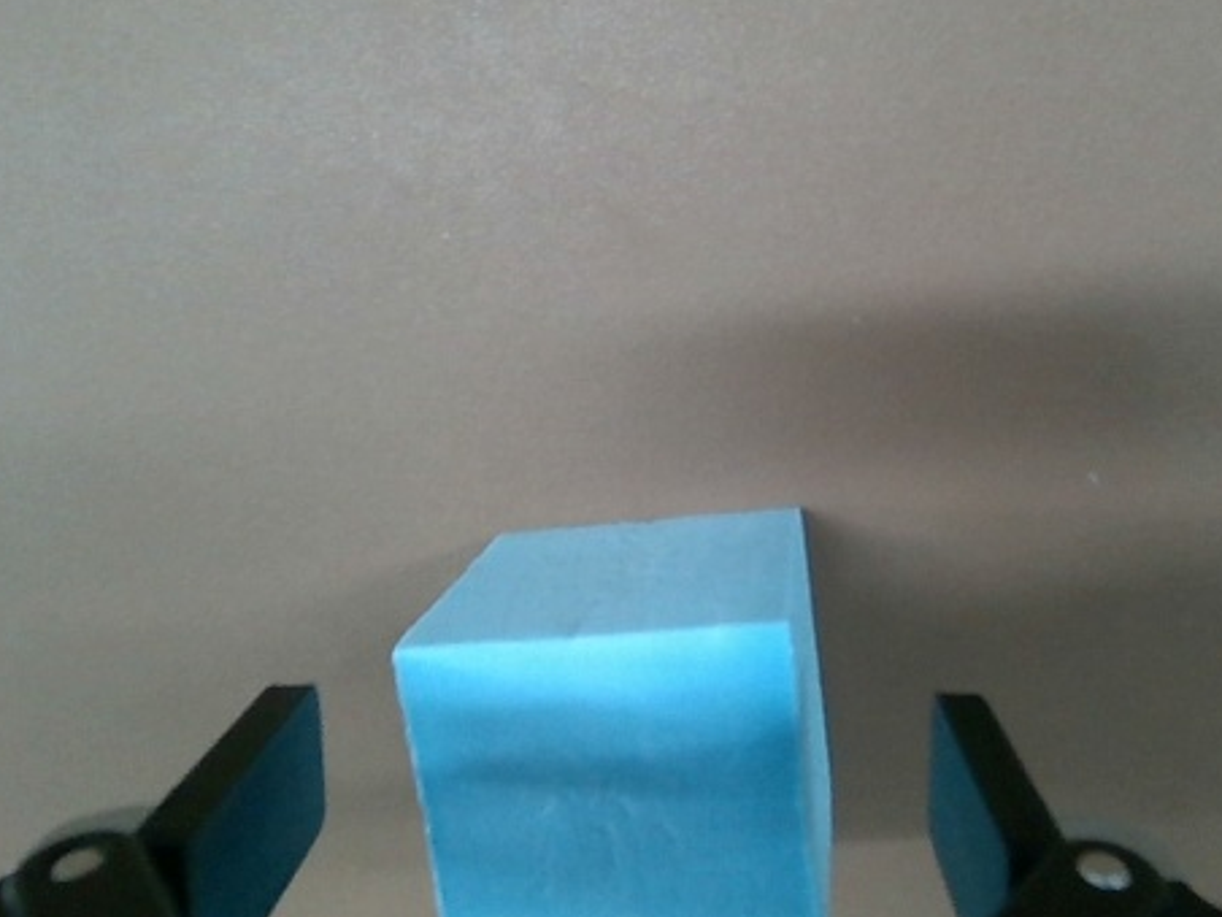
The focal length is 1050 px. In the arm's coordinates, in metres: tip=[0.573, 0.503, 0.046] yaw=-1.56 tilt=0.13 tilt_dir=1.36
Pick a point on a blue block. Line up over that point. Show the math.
Blue block: at (617, 766)
Going straight down, the gripper lands at: (635, 715)
Error right in the image: about 0.001 m
Error up in the image: about 0.001 m
Image right, in the arm's axes = (cos(yaw), sin(yaw)) = (cos(-1.56), sin(-1.56)) = (0.011, -1.000)
Image up, in the arm's axes = (-sin(yaw), cos(yaw)) = (1.000, 0.011)
Move = error right * image right + error up * image up = 0.001 * (0.011, -1.000) + 0.001 * (1.000, 0.011) = (0.001, -0.001) m
Goal = tip + move = (0.573, 0.503) + (0.001, -0.001) = (0.574, 0.502) m
Distance to move = sqrt(0.001^2 + (-0.001)^2) = 0.001 m
Lined up before the move (within 0.02 m)? 0.001 < 0.02, so yes
